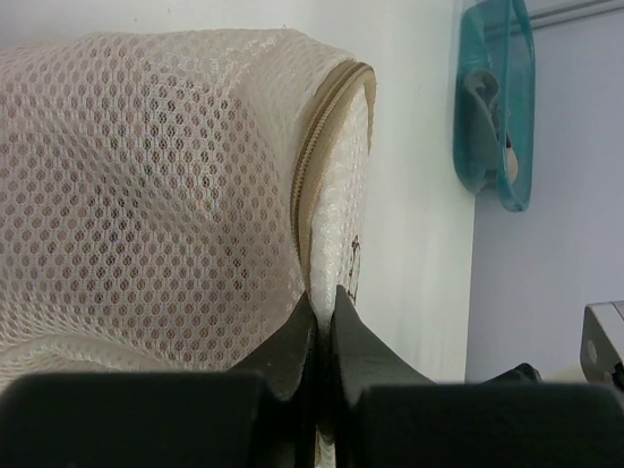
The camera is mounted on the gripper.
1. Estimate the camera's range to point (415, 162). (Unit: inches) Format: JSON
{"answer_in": 22.7}
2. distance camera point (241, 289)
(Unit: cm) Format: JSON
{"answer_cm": 14.1}
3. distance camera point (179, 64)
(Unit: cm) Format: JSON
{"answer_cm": 13.9}
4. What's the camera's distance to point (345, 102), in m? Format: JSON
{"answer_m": 0.128}
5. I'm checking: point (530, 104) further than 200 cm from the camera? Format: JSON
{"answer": false}
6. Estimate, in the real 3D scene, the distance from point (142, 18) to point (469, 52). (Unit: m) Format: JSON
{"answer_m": 0.609}
